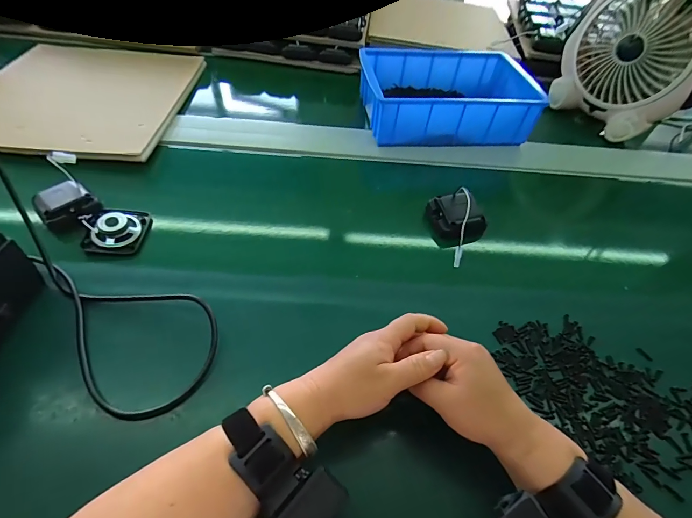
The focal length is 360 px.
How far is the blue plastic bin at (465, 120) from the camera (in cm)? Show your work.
Endpoints: (360, 96), (547, 96)
Real size ≈ 34.4 cm
Size in the image = 547 - 360 = 187 px
Depth = focal length * real size / size in the image = 360 * 34.4 / 187 = 66.2 cm
